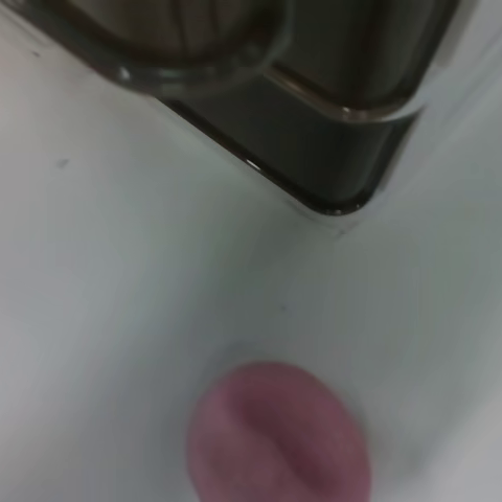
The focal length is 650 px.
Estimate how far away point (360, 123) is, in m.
0.187
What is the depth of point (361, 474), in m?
0.260
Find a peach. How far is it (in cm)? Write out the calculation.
Pixel: (279, 437)
Edge pixels: (188, 431), (361, 431)
Apparent span = 361 - 188 = 173 px
Physical span ≈ 7.0 cm
Depth = focal length × physical span / apparent span = 650 × 7.0 / 173 = 26.3 cm
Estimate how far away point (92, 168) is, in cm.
31.1
